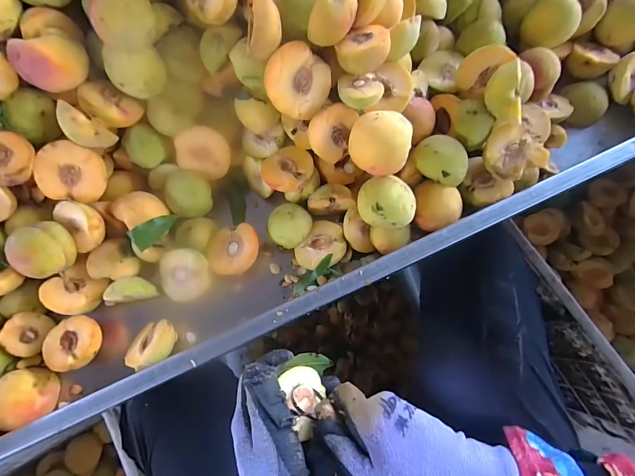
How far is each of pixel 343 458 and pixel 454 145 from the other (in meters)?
0.339

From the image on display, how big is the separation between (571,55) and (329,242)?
0.426 metres

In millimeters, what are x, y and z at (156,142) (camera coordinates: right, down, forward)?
(-207, -123, 435)

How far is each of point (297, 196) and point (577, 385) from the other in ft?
2.162

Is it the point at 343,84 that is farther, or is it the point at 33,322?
the point at 33,322

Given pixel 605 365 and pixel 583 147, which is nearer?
pixel 583 147

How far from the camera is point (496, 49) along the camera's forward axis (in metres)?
0.394

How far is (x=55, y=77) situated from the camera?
366 mm

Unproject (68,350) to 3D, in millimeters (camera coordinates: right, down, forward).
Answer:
(-294, 133, 401)

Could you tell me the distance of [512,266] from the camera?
1.423ft

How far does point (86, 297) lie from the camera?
0.411 meters

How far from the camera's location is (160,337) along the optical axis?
0.394 m

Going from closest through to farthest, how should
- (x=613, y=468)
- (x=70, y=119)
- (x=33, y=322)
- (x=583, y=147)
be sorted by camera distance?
(x=613, y=468), (x=70, y=119), (x=33, y=322), (x=583, y=147)

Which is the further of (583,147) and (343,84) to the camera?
(583,147)

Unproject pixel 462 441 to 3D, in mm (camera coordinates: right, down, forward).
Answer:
(116, 163, 271)

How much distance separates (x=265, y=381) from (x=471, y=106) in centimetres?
37.9

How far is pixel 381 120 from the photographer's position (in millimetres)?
362

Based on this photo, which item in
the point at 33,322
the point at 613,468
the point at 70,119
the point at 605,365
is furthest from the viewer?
the point at 605,365

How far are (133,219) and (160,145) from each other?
103 millimetres

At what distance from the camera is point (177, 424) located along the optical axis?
16.32 inches

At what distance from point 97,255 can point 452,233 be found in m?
0.435

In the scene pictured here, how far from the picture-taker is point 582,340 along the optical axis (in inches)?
22.61

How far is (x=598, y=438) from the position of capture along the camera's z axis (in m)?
0.710
